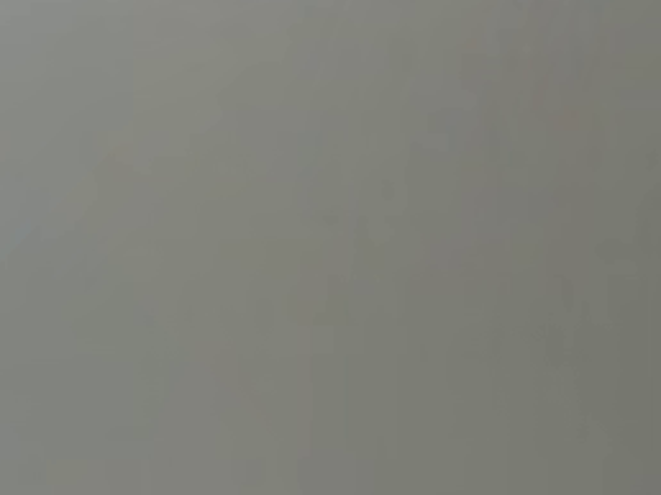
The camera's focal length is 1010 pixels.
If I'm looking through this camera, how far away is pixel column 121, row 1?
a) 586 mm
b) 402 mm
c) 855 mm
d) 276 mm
b

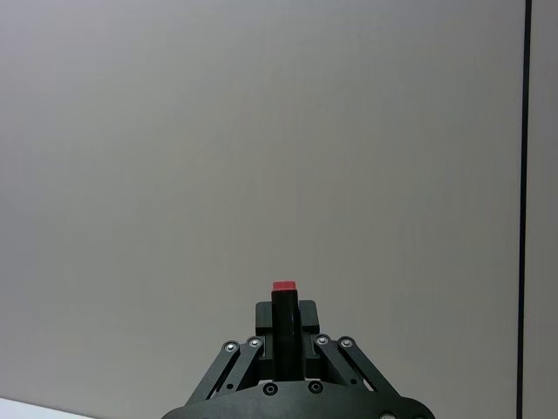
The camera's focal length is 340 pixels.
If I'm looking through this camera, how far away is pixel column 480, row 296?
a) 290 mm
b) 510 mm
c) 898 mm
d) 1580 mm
a

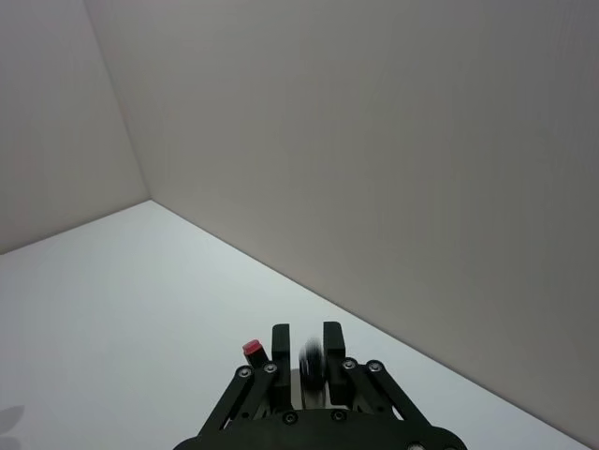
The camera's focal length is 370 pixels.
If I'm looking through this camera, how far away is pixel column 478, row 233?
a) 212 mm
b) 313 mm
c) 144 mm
b

